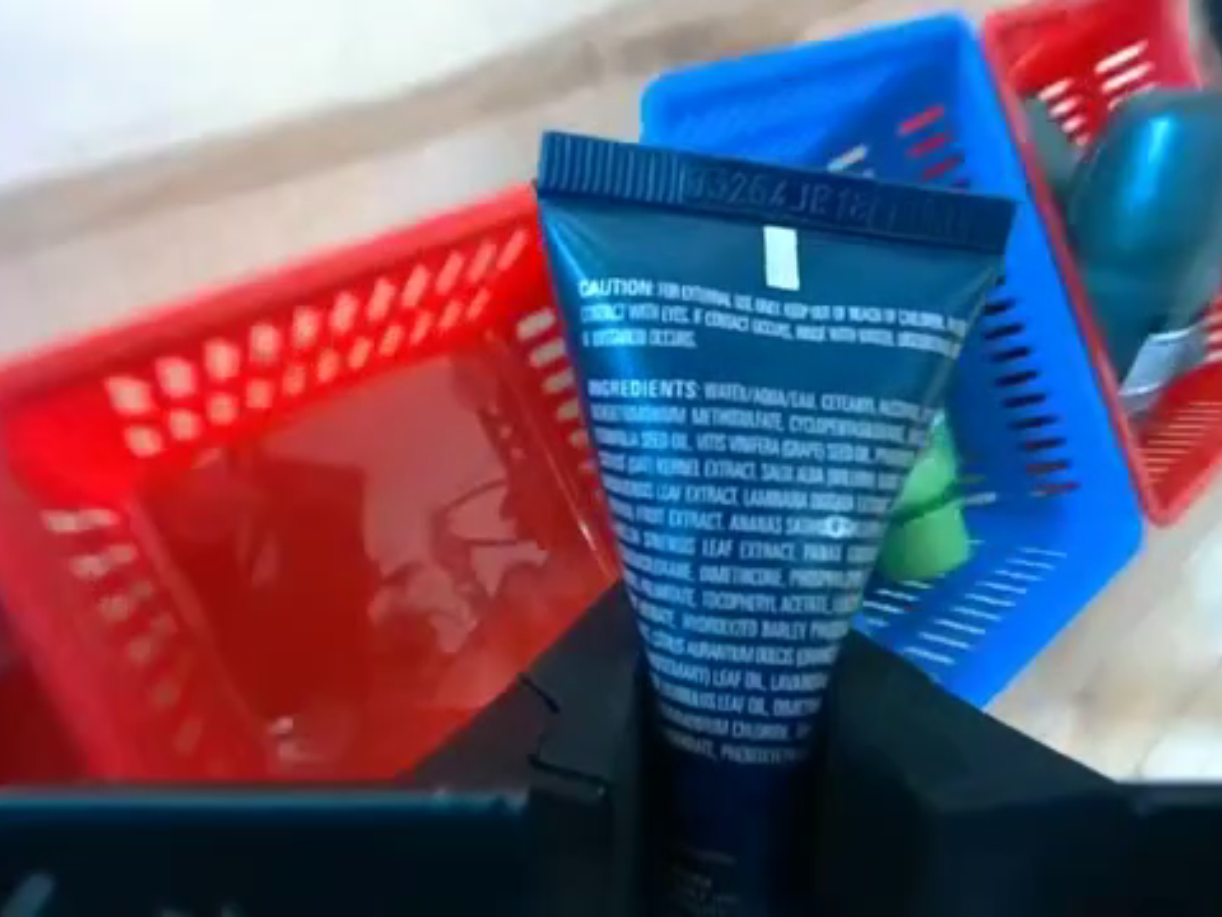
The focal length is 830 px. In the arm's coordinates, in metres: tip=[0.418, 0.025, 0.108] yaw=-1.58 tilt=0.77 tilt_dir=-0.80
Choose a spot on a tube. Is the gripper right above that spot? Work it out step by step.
Tube: at (775, 291)
Spot straight below the gripper: (438, 608)
Error right in the picture: about -0.022 m (as if seen from straight overhead; perspective puts the point's pixel right of the landing spot)
Error up in the picture: about 0.028 m
Picture right, in the arm's axes = (cos(yaw), sin(yaw)) = (cos(-1.58), sin(-1.58)) = (-0.009, -1.000)
Picture up, in the arm's axes = (-sin(yaw), cos(yaw)) = (1.000, -0.009)
Move = error right * picture right + error up * picture up = -0.022 * (-0.009, -1.000) + 0.028 * (1.000, -0.009) = (0.028, 0.022) m
Goal = tip + move = (0.418, 0.025) + (0.028, 0.022) = (0.446, 0.047) m
Length of the move = sqrt(0.028^2 + 0.022^2) = 0.036 m
Lined up (within 0.02 m)? 0.036 >= 0.02, so no
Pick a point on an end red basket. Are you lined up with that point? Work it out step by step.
End red basket: at (1085, 52)
Spot straight below the gripper: (438, 608)
Error right in the picture: about 0.207 m
Error up in the picture: about 0.191 m
Picture right, in the arm's axes = (cos(yaw), sin(yaw)) = (cos(-1.58), sin(-1.58)) = (-0.009, -1.000)
Picture up, in the arm's axes = (-sin(yaw), cos(yaw)) = (1.000, -0.009)
Move = error right * picture right + error up * picture up = 0.207 * (-0.009, -1.000) + 0.191 * (1.000, -0.009) = (0.189, -0.209) m
Goal = tip + move = (0.418, 0.025) + (0.189, -0.209) = (0.607, -0.184) m
Length of the move = sqrt(0.189^2 + (-0.209)^2) = 0.282 m
Lined up (within 0.02 m)? 0.282 >= 0.02, so no
